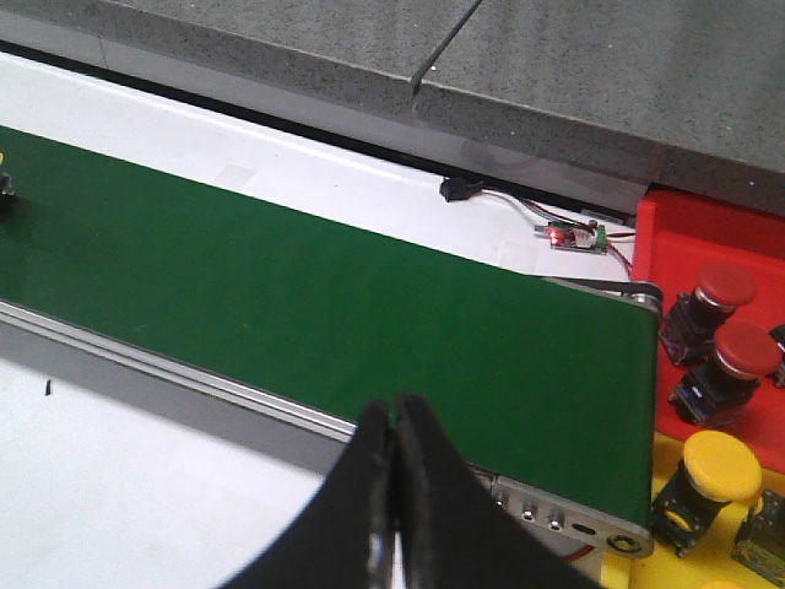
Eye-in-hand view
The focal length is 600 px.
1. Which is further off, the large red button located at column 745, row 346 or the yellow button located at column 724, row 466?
large red button
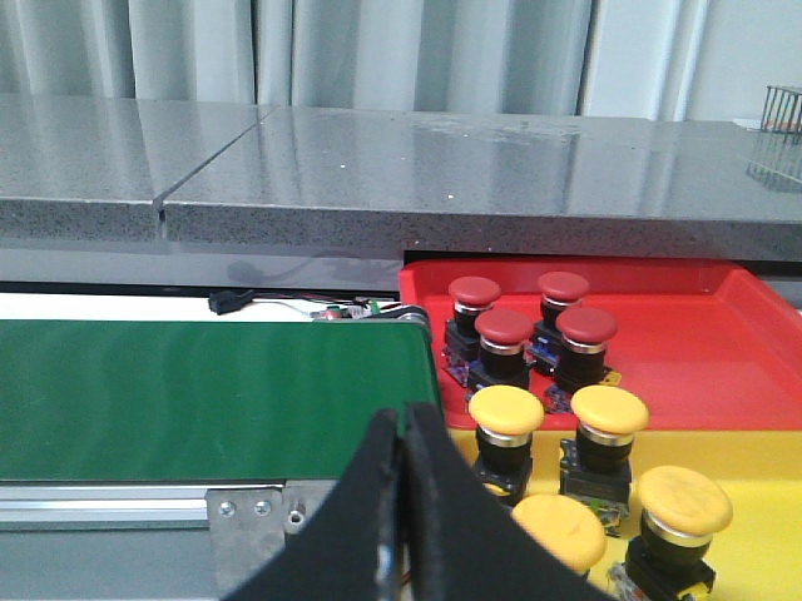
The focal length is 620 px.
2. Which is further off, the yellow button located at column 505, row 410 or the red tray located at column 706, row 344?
red tray
